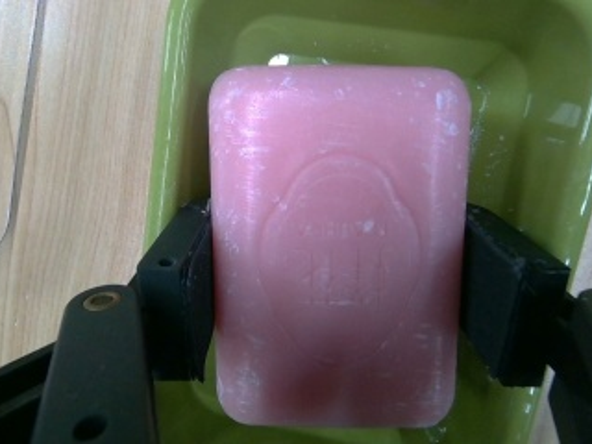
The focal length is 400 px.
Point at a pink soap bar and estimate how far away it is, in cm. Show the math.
Location: (341, 137)
Endpoints: (215, 246), (461, 246)
Apparent size = 461 - 215 = 246 px
Actual size ~ 4.4 cm
Depth = focal length * actual size / apparent size = 400 * 4.4 / 246 = 7.2 cm
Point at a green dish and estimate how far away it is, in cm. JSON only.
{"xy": [537, 50], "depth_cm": 8.8}
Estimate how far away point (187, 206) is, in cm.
8.4
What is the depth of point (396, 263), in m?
0.070
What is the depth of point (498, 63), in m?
0.098
